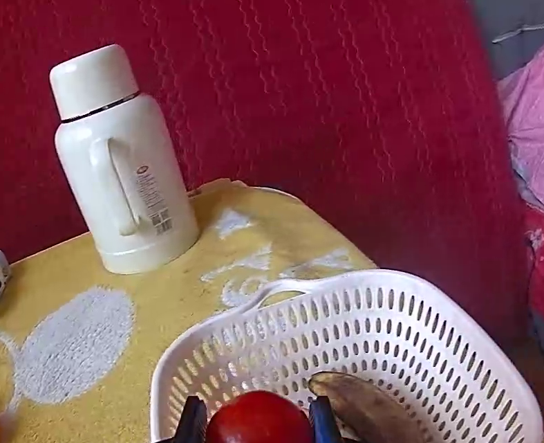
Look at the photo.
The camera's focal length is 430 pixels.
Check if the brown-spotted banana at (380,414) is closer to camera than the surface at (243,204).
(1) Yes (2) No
1
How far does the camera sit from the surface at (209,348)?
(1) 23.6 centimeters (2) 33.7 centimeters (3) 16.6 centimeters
1
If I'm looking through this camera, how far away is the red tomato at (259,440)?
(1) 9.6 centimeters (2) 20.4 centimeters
1
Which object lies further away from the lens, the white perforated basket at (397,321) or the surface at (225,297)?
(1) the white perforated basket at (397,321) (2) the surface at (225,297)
2
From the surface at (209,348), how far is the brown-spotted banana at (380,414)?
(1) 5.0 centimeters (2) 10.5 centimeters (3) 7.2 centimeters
2
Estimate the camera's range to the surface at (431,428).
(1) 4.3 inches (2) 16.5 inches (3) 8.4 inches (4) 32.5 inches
3
